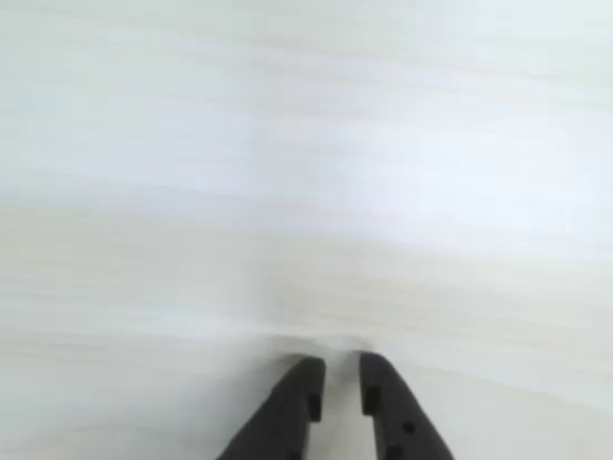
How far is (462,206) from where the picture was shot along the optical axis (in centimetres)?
12.5

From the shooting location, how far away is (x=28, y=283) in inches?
4.70

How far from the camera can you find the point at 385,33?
4.96 inches

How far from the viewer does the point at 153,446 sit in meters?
0.120

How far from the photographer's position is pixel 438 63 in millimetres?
126

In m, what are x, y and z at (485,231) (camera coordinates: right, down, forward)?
(0.057, 0.001, 0.125)

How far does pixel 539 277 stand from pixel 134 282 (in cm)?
13.0

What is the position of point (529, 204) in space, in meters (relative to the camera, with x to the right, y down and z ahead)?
(0.071, -0.008, 0.126)

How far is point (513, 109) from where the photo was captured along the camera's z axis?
0.416 ft

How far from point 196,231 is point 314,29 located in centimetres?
7.4

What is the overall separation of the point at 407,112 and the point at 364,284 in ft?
0.185

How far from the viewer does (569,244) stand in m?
0.126

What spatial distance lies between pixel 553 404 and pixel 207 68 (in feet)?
0.507

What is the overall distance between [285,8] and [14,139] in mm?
96

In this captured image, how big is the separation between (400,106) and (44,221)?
4.71 inches

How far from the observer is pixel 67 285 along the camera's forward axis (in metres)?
0.120

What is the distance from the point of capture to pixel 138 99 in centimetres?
12.2

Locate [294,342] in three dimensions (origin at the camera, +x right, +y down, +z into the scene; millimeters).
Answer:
(-4, 37, 123)
